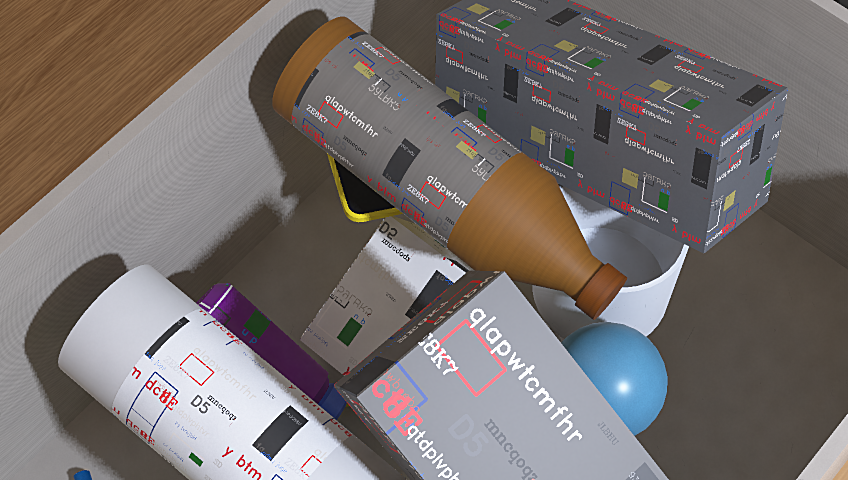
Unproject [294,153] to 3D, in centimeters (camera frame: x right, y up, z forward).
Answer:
(-8.5, 5.7, 101.5)

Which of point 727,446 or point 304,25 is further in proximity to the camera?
point 727,446

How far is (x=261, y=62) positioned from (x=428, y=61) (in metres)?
0.222

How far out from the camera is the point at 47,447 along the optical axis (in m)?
0.981

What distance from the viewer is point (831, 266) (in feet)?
3.459

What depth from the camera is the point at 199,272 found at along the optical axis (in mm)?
1008

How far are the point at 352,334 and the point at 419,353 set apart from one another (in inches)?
7.87

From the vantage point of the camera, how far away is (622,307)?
35.19 inches

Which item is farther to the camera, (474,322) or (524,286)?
(524,286)

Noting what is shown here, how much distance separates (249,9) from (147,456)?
3.873 ft

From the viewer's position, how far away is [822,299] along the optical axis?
104.2 centimetres

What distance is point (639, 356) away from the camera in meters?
0.847

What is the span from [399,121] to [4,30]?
1330mm

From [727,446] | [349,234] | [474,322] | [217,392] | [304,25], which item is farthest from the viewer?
[349,234]

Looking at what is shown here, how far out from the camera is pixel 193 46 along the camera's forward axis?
203.9 cm

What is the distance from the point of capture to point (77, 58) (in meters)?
2.027

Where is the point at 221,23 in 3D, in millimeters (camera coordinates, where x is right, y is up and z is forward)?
(-270, 288, 2059)
